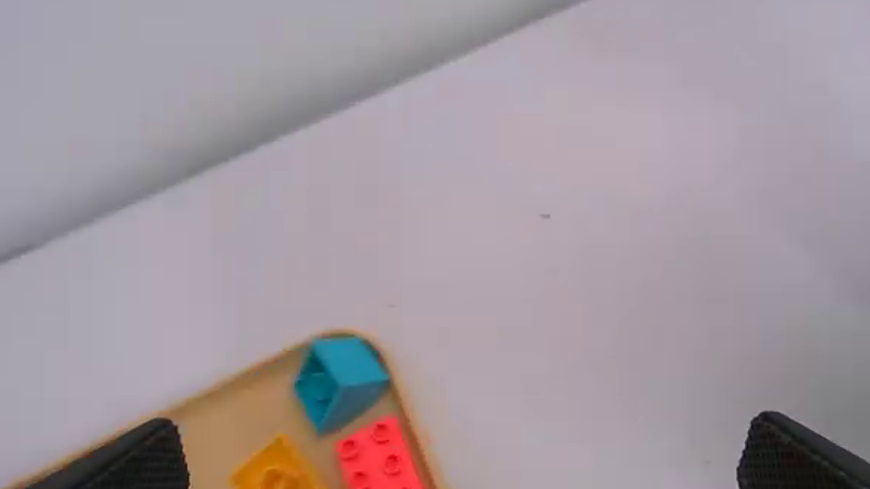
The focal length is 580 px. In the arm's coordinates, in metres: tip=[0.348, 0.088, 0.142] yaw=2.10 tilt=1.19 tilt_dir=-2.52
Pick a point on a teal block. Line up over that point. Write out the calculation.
Teal block: at (342, 382)
Going straight down, the gripper lands: below the image
Offset right in the image: about -0.092 m
Offset up in the image: about 0.092 m
Image right, in the arm's axes = (cos(yaw), sin(yaw)) = (cos(2.10), sin(2.10)) = (-0.505, 0.863)
Image up, in the arm's axes = (-sin(yaw), cos(yaw)) = (-0.863, -0.505)
Move = offset right * image right + offset up * image up = -0.092 * (-0.505, 0.863) + 0.092 * (-0.863, -0.505) = (-0.033, -0.126) m
Goal = tip + move = (0.348, 0.088) + (-0.033, -0.126) = (0.315, -0.038) m
Length of the move = sqrt((-0.033)^2 + (-0.126)^2) = 0.130 m
Lined up before moving (within 0.02 m)? 0.130 >= 0.02, so no
